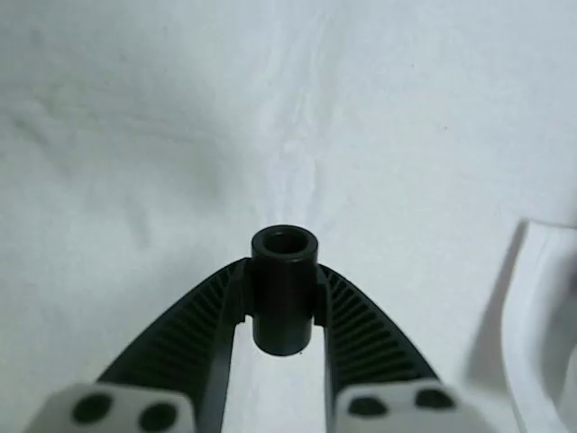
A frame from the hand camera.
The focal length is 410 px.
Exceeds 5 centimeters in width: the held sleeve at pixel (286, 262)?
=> no
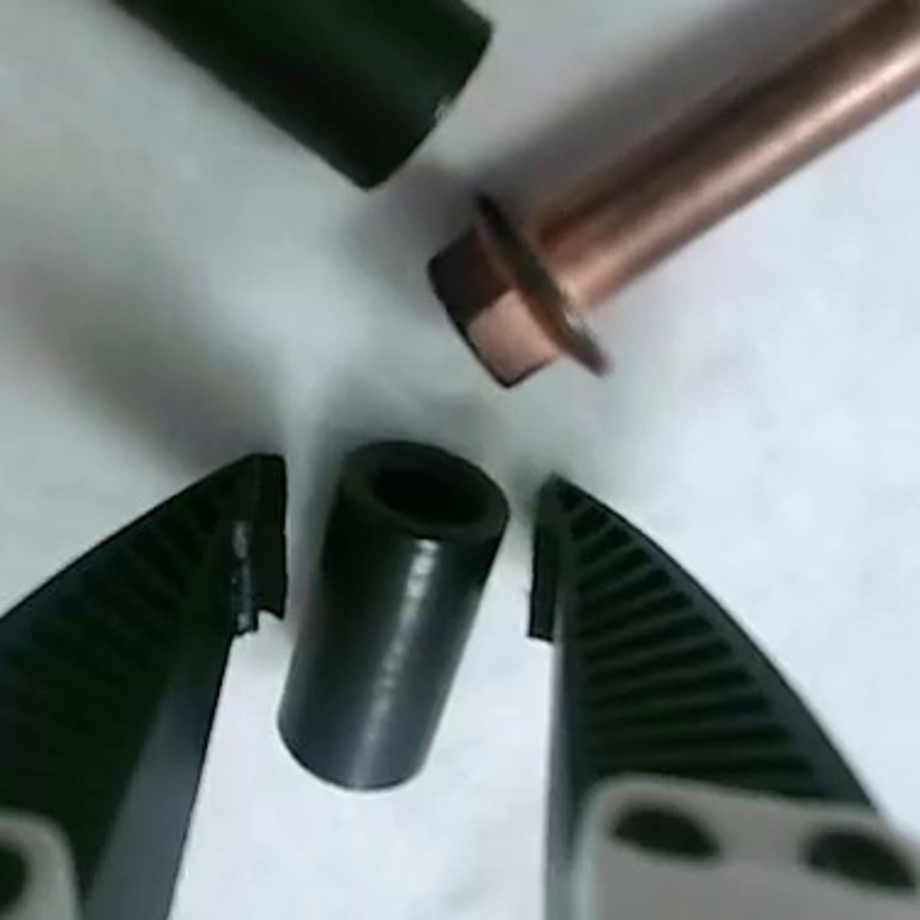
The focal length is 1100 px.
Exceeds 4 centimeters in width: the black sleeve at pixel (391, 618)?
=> no
